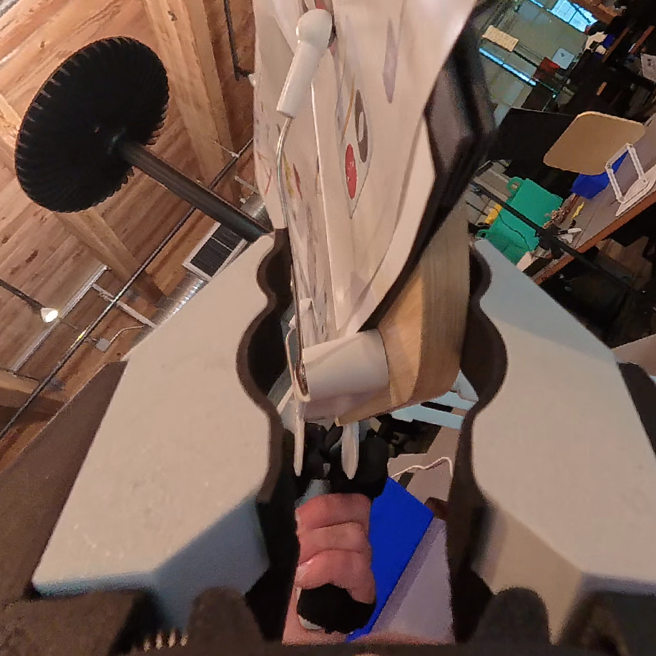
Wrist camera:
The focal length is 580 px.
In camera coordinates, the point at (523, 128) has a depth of 189.5 centimetres.
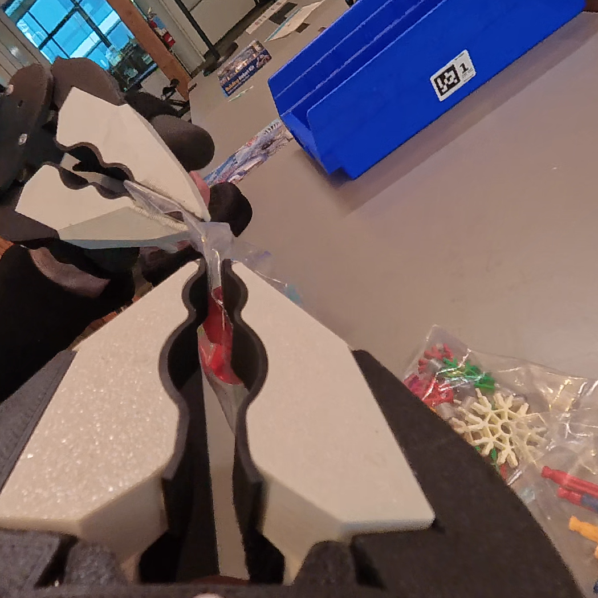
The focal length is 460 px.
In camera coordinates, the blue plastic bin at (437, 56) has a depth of 49.3 centimetres.
